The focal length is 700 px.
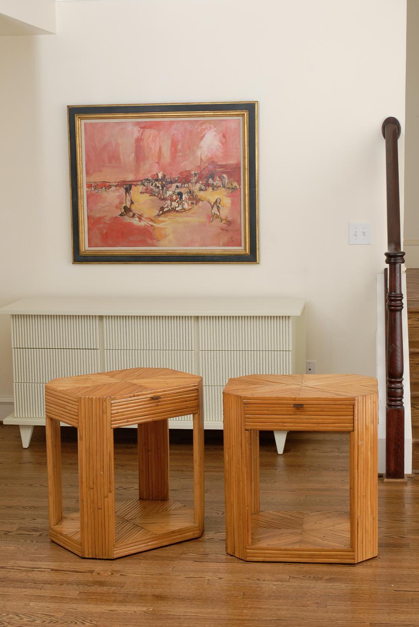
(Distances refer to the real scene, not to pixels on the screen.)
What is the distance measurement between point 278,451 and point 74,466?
1.05m

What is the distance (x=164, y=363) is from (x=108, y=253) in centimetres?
86

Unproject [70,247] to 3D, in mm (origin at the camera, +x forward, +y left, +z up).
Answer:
(4244, 842, 402)

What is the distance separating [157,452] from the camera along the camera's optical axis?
115 inches

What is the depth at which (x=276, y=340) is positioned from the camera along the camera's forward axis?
3634 millimetres

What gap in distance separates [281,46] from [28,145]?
62.8 inches

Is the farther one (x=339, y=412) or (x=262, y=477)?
(x=262, y=477)

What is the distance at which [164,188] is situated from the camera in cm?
411

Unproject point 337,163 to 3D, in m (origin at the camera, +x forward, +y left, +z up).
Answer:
(3.99, -0.73, 0.85)

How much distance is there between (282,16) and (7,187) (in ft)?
6.21

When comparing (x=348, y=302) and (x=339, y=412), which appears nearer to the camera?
(x=339, y=412)

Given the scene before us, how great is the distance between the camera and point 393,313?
329 cm

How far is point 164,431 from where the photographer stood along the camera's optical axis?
290 centimetres

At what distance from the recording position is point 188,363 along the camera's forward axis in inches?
146

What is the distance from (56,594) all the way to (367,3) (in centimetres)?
335

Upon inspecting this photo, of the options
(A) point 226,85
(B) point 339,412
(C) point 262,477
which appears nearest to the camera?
(B) point 339,412

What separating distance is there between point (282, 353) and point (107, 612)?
1.79 metres

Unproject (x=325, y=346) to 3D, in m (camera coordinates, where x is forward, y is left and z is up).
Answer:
(4.12, -0.68, -0.20)

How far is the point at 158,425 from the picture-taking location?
2906mm

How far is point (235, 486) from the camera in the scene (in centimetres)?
245

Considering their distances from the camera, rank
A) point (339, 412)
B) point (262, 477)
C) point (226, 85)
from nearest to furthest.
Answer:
1. point (339, 412)
2. point (262, 477)
3. point (226, 85)

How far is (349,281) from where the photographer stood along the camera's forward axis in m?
4.06
